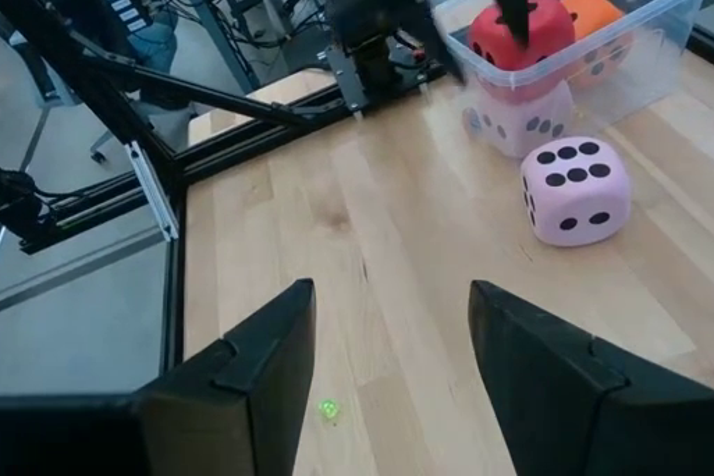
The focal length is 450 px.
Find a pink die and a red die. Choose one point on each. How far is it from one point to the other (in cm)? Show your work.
Pink die: pixel (575, 178), depth ≈ 40.5 cm
Red die: pixel (550, 28), depth ≈ 42.1 cm
Difference in the image plane ≈ 14.4 cm
Depth difference = 42.1 − 40.5 = 1.6 cm
Total distance = √(difference in the image plane² + depth difference²) = √(14.4² + 1.6²) = 14.5 cm
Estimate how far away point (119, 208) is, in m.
0.722
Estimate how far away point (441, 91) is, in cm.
66.9
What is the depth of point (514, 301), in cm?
9.1
